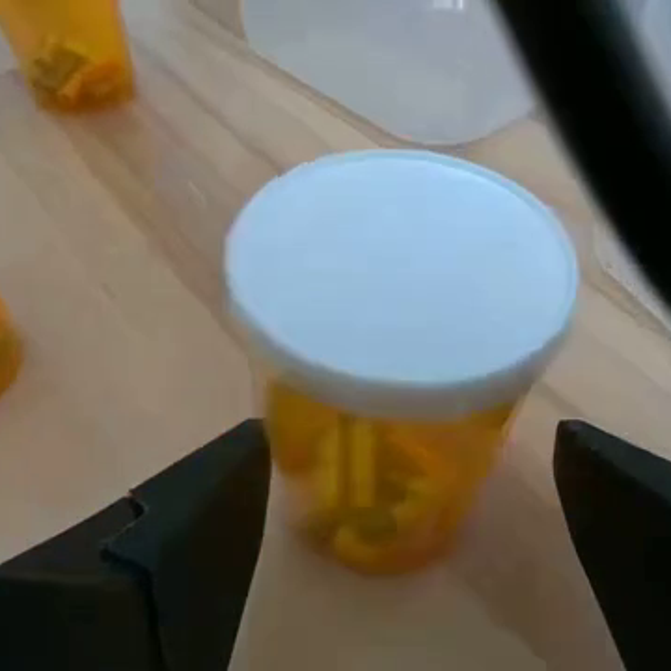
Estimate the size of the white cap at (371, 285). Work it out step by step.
True size ≈ 4.3 cm
Opposite edges: (228, 285), (576, 285)
Size in pixels = 576 - 228 = 348 px
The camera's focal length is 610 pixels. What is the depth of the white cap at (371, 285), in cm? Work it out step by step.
Distance from the camera = focal length × true size / size in pixels = 610 × 4.3 / 348 = 7.5 cm
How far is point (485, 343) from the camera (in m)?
0.07
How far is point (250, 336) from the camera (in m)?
0.07
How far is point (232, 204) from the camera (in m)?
0.19
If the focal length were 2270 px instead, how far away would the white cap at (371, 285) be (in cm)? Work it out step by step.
Distance from the camera = focal length × true size / size in pixels = 2270 × 4.3 / 348 = 28.0 cm
